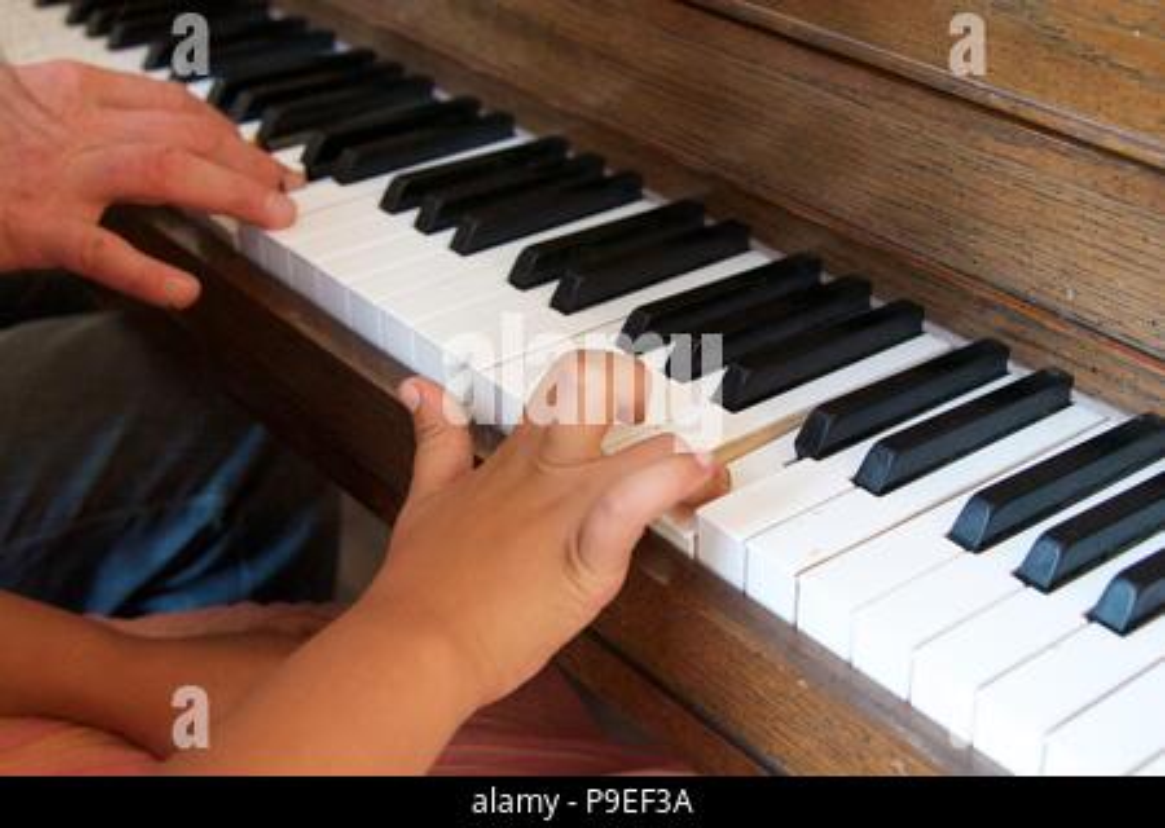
What is the true 3D distance from the white piano key at pixel (886, 511) to the black piano key at pixel (961, 430) (mm)? Answer: ~50 millimetres
